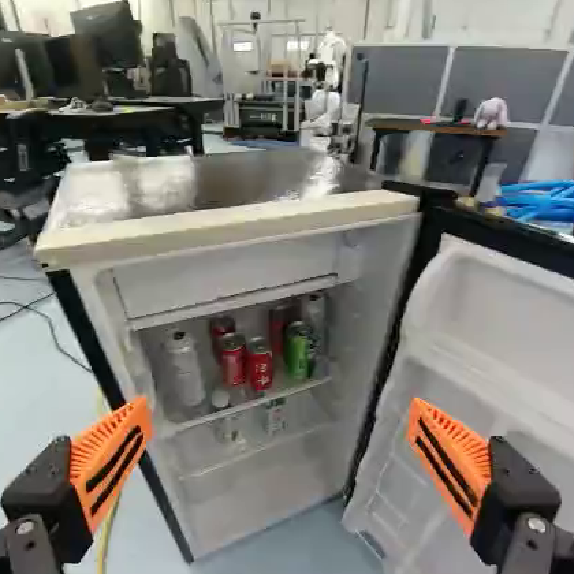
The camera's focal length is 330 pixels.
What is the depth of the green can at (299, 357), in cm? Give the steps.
True span ≈ 12.3 cm
Opposite edges: (299, 321), (299, 379)
Span in the image = 379 - 321 = 58 px
Distance = focal length * true span / span in the image = 330 * 12.3 / 58 = 70.0 cm
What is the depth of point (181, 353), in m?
0.56
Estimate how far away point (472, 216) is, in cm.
38.1
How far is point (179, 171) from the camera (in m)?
0.51
